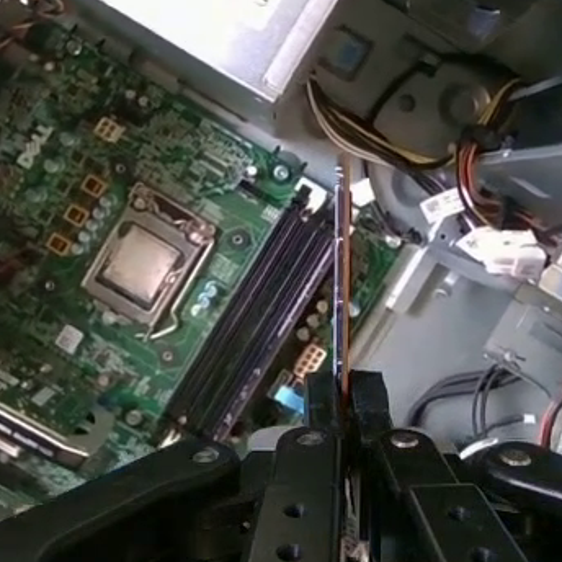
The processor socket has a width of 1.9 inches.
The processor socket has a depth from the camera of 13.7 inches.
